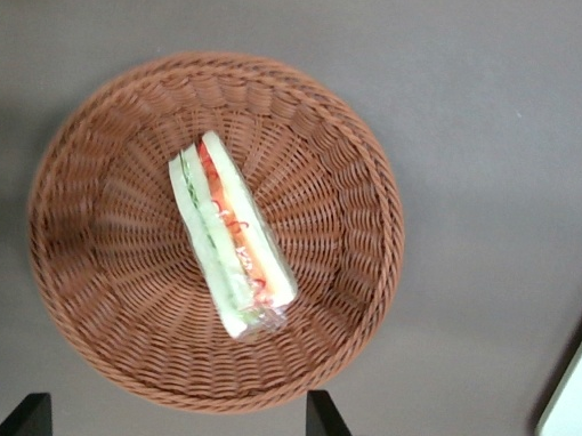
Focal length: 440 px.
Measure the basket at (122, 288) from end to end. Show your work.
True size: about 28.9 cm
Edges: (30, 232), (402, 232)
Apparent size = 402 - 30 = 372 px
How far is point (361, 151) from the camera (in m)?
0.322
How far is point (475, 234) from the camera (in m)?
0.398
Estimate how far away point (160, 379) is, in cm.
38.8
